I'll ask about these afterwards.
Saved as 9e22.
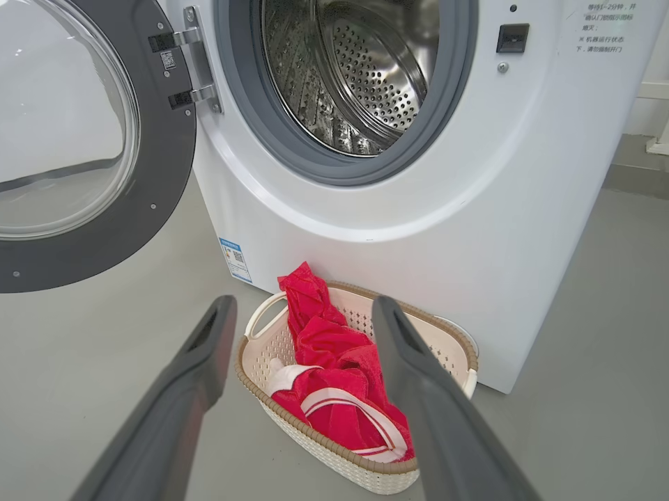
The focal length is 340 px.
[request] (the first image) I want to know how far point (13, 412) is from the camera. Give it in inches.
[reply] 22.6 in
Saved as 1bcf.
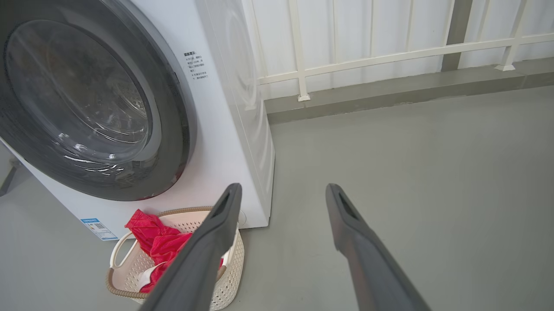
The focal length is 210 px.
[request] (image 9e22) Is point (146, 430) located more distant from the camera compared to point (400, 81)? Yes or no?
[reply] no
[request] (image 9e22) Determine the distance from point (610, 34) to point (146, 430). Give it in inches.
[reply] 14.9 in
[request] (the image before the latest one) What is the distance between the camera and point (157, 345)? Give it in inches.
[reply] 27.2 in
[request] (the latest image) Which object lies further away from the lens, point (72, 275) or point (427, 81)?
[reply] point (427, 81)
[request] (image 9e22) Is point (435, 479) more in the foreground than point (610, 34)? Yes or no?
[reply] yes
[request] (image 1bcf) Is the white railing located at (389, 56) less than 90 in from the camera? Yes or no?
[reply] yes
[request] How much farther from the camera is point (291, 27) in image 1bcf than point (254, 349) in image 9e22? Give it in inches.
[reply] 26.4 in
